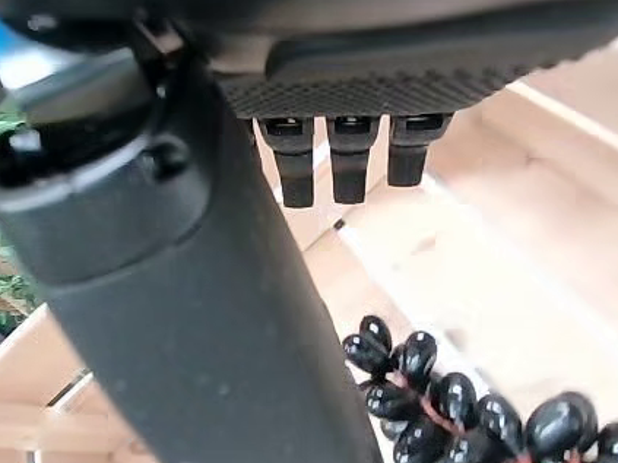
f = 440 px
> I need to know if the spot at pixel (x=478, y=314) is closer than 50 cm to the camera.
yes
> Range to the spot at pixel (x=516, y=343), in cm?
The depth is 20.2 cm.
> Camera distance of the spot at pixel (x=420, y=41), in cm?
I'd estimate 5.5 cm.
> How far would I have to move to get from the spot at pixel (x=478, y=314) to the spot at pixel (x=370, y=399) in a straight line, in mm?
Best guess: 67 mm.
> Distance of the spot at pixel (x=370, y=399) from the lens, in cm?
Estimated at 19.7 cm.
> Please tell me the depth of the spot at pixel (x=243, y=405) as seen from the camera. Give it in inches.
Close to 2.7 in.
